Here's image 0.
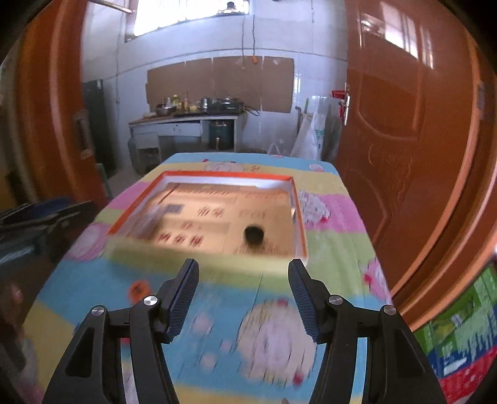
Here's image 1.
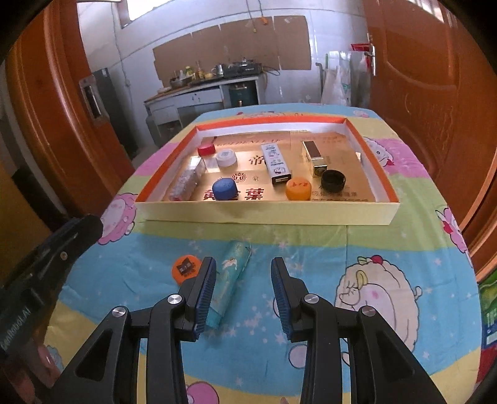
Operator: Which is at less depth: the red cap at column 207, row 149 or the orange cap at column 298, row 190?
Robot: orange cap
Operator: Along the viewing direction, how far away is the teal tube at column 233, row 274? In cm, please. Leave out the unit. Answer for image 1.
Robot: 15.7
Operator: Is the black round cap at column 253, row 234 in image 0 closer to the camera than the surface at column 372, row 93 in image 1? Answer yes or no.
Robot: yes
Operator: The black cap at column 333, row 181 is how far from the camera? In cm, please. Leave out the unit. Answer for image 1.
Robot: 20.8
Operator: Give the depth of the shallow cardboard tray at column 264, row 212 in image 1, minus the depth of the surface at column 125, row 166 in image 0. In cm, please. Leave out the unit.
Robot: -233.5
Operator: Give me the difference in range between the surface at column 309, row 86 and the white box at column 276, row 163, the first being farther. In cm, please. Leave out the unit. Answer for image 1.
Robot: 137.1
